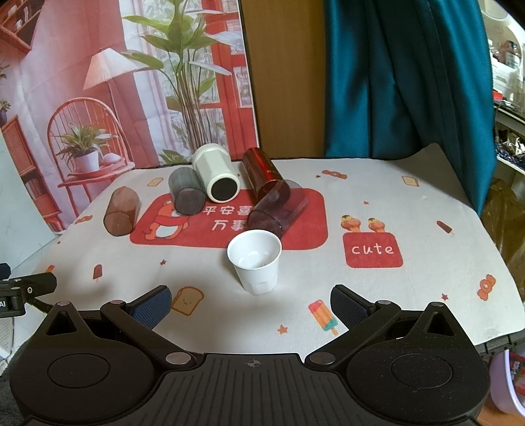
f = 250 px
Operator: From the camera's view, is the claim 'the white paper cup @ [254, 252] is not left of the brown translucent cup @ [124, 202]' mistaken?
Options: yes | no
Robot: no
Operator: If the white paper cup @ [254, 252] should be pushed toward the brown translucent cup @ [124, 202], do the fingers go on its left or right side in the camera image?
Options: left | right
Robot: right
